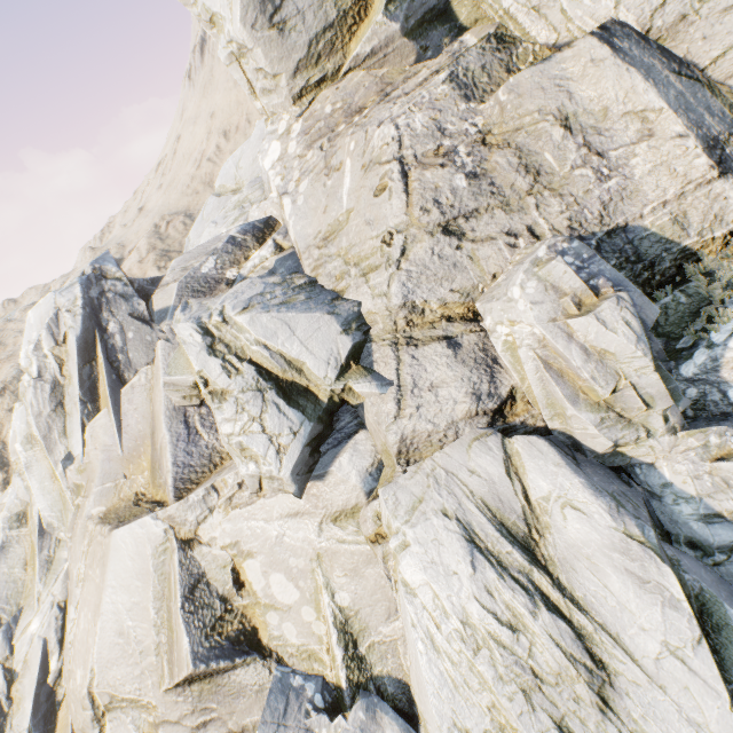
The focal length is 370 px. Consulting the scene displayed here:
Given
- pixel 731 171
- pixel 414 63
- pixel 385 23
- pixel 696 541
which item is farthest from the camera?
pixel 414 63

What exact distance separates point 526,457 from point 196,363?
7939 mm

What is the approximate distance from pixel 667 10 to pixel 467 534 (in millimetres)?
11647

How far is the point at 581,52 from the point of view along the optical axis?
8062 mm

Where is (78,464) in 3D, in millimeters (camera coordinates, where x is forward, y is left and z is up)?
(11844, 9308, -3165)

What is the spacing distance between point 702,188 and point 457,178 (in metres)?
4.85

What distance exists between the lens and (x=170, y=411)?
1080 centimetres

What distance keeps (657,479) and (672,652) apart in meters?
2.65

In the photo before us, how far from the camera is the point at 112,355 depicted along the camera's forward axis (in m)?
12.2

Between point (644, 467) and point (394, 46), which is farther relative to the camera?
point (394, 46)

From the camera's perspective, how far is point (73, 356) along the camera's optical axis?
12.3 m

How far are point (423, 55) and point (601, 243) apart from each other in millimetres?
7266

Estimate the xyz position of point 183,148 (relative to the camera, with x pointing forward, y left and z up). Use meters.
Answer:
(42.69, 21.28, 25.41)

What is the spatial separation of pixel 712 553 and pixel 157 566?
39.1 feet

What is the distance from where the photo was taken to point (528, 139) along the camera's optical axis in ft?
28.1

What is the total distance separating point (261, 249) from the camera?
11734 millimetres

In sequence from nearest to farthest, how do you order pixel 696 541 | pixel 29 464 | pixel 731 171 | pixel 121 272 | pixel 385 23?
pixel 696 541 < pixel 731 171 < pixel 385 23 < pixel 121 272 < pixel 29 464

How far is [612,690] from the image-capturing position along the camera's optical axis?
535cm

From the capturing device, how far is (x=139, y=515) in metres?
10.1

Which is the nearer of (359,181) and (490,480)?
(490,480)

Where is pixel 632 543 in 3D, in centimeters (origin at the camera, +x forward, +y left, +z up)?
(567, -412, -274)

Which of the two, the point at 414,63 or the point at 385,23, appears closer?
the point at 385,23

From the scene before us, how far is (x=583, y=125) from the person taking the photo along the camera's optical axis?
8086mm
